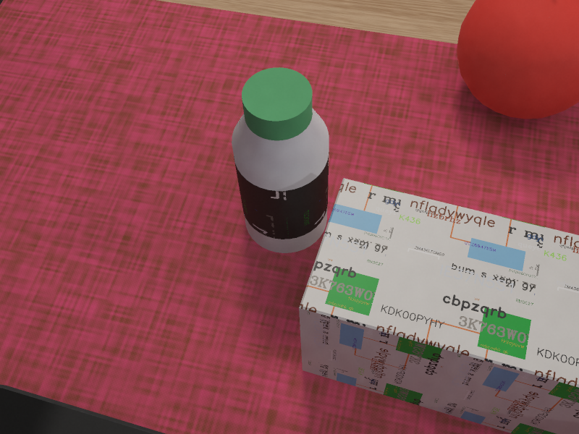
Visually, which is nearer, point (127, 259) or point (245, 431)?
point (245, 431)

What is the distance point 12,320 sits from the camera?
34.7 cm

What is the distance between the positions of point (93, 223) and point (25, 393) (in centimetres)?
9.9

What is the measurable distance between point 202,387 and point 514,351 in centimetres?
14.8

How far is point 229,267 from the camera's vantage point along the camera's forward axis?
359 mm

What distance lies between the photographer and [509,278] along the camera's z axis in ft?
0.877

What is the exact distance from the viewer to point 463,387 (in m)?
0.280

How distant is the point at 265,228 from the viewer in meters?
0.344

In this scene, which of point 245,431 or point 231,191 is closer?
point 245,431

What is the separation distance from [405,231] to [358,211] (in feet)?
0.070

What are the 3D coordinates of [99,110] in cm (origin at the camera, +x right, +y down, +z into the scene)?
(-11.7, -6.6, 41.9)

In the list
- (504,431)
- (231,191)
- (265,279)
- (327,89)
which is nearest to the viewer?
(504,431)

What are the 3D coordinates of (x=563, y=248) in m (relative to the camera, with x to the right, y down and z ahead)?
(0.110, 0.013, 0.273)

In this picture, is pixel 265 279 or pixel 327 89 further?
pixel 327 89

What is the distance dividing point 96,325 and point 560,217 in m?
0.251

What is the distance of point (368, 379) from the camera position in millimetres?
309

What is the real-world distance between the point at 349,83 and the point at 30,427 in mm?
262

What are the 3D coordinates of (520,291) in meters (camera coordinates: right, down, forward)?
(0.090, 0.029, 0.264)

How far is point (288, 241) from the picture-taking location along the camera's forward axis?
35.2 centimetres

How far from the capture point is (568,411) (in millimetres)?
266

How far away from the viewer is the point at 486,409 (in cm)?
29.2

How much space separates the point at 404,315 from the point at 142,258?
6.30 inches

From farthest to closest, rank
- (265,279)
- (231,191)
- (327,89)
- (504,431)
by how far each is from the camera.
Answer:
(327,89), (231,191), (265,279), (504,431)
